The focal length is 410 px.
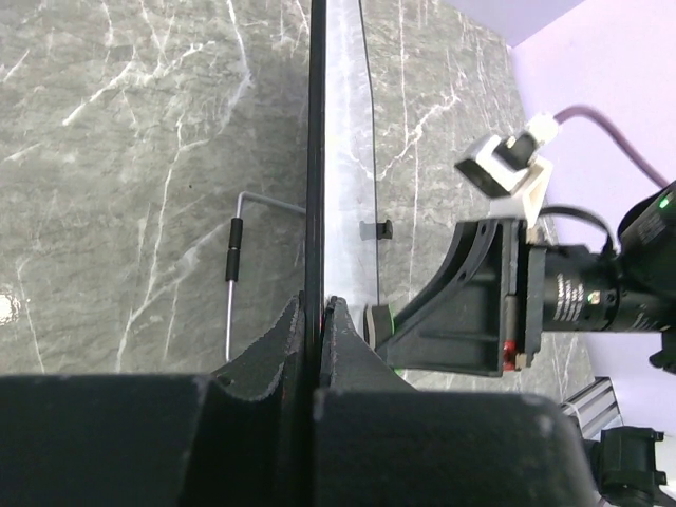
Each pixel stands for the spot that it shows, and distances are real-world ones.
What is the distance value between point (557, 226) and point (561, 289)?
62.4 cm

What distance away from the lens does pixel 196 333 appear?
12.68 inches

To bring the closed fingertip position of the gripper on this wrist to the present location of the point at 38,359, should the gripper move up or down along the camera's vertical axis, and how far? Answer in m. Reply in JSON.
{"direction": "down", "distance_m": 0.047}

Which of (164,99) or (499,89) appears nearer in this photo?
(164,99)

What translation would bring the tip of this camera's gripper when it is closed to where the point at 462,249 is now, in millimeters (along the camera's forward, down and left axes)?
(148, -22, -96)

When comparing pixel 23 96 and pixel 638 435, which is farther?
pixel 638 435

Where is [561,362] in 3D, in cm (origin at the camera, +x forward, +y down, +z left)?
(68.6, 17.8, -37.6)

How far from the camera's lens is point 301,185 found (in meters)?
0.422

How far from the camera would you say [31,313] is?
260mm

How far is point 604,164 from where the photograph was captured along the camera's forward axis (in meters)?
0.774

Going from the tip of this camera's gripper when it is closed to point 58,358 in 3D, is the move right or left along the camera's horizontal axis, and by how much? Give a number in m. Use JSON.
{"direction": "left", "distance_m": 0.173}

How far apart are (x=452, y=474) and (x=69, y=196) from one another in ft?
1.083

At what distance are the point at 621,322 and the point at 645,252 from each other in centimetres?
5.7

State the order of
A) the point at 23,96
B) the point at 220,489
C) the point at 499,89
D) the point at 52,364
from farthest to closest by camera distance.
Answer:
the point at 499,89 > the point at 23,96 > the point at 52,364 > the point at 220,489

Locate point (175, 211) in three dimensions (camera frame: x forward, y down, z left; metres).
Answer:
(0.334, -0.036, 0.130)

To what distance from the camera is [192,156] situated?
35.4 centimetres

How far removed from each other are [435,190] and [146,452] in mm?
568

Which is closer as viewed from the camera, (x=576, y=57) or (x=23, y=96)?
(x=23, y=96)

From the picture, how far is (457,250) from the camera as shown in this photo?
0.298m

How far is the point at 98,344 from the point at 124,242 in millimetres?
75

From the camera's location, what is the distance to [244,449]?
0.052 metres

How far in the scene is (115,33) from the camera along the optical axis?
336 millimetres

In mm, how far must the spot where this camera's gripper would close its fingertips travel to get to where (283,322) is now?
36

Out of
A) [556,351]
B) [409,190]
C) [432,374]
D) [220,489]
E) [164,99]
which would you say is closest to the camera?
[220,489]

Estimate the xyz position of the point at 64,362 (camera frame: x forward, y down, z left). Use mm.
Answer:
(265, 69, 176)

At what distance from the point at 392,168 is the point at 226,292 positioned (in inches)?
10.89

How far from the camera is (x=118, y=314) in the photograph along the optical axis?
0.955 ft
